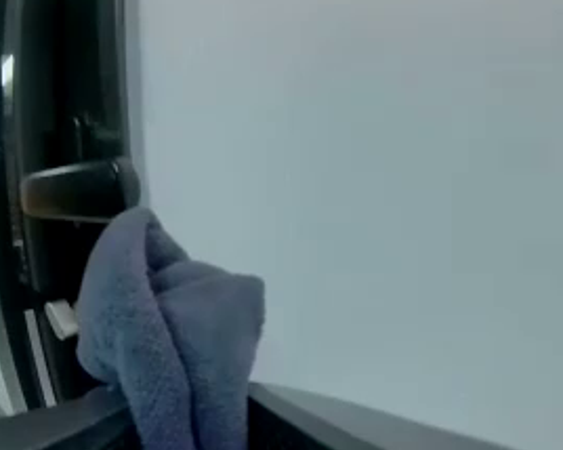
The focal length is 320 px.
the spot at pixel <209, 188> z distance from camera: 169 mm.
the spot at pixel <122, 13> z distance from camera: 172 mm.
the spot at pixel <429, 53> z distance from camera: 119 mm.
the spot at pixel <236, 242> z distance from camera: 166 mm.
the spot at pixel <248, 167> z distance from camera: 158 mm.
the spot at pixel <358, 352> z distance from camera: 145 mm.
